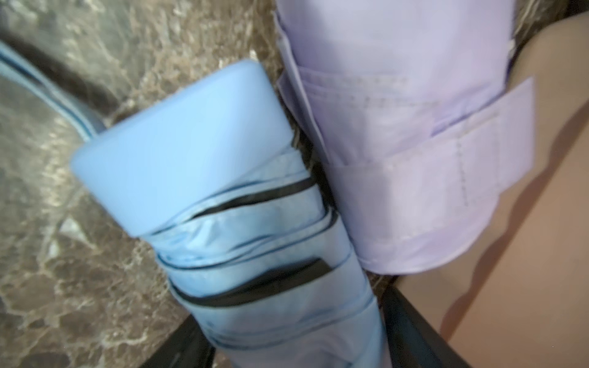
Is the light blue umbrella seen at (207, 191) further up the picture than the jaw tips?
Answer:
Yes.
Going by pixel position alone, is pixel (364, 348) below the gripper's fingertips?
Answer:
Yes.
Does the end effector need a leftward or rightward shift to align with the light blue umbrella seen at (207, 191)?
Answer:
Left for the light blue umbrella seen at (207, 191).
